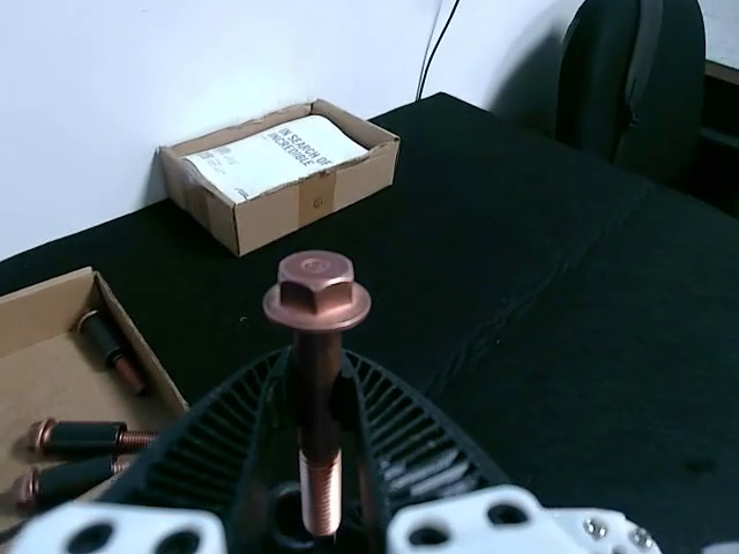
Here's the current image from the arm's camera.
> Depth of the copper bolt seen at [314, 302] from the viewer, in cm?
10.3 centimeters
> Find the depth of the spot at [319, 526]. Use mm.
142 millimeters
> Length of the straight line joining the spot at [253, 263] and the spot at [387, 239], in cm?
12.7 centimeters
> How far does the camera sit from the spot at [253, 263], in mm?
455 millimeters
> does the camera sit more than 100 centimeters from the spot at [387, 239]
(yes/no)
No
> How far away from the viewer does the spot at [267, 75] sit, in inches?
20.7 inches
